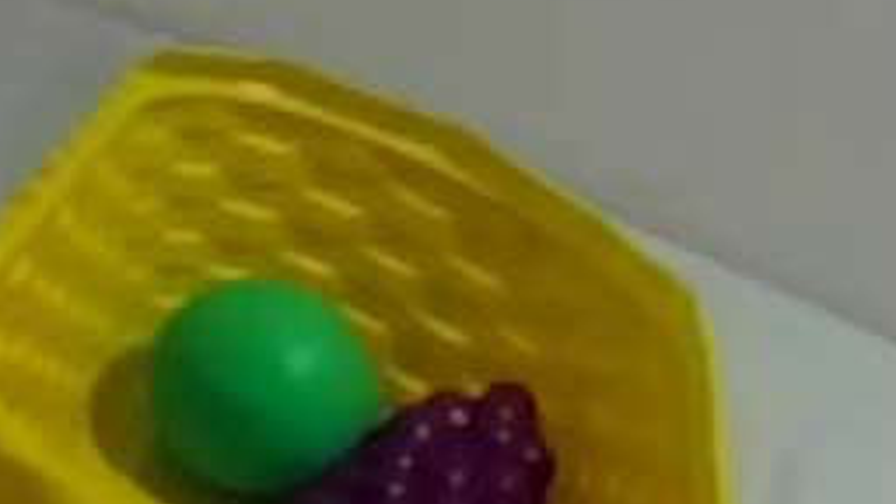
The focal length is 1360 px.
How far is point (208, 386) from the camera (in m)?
0.385
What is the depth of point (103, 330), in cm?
40.5
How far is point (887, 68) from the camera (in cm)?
59.7
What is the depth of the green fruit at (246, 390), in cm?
40.1
